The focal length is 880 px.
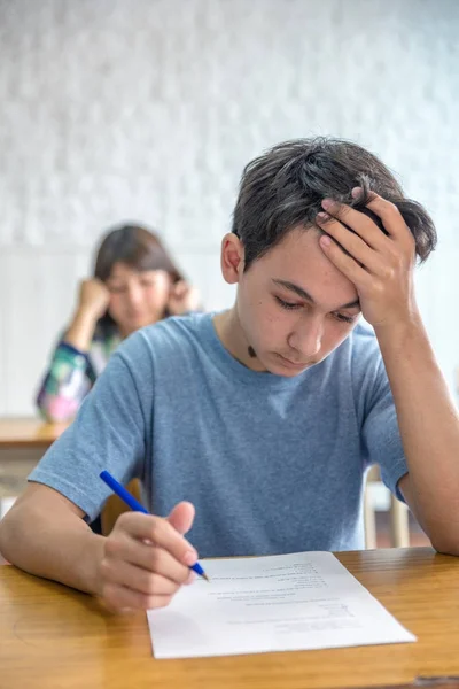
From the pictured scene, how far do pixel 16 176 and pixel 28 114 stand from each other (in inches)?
11.7

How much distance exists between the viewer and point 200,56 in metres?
4.19

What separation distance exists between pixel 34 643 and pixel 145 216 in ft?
11.5

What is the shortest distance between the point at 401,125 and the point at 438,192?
37 cm

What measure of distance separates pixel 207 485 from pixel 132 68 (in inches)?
128

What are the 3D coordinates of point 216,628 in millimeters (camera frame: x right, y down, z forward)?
(-12, 268, 828)

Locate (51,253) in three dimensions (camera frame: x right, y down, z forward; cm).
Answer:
(-83, -42, 408)

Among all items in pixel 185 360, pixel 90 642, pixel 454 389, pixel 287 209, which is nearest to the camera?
pixel 90 642

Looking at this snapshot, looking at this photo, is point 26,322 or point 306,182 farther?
point 26,322

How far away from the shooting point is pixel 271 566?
1.04 metres

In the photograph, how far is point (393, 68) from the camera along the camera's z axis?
426cm

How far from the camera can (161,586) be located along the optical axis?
812 mm

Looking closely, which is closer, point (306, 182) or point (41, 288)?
point (306, 182)

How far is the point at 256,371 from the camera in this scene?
134cm

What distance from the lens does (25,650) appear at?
786mm

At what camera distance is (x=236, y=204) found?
4.30ft

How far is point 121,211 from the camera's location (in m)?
4.16

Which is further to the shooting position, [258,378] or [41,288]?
[41,288]

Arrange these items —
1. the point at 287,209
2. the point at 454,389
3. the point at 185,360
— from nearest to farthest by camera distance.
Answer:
the point at 287,209 < the point at 185,360 < the point at 454,389

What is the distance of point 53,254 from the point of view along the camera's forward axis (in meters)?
4.08

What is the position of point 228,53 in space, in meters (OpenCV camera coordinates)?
(0.00, -1.39, 4.21)

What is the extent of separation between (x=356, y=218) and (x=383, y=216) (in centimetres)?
4

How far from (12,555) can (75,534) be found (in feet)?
0.38
